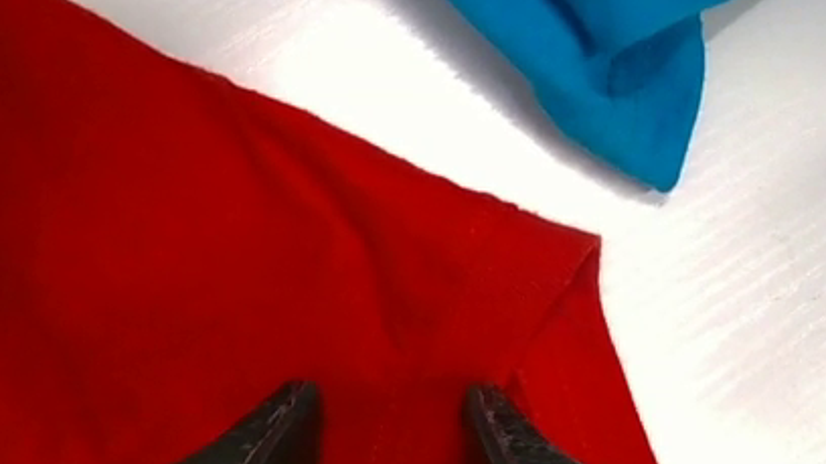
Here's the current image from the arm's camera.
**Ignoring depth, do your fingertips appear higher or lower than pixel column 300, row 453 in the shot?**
Higher.

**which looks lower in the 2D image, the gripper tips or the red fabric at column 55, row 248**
The gripper tips.

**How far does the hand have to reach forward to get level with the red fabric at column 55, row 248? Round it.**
0.02 m.

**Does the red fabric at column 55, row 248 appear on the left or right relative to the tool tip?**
Left!

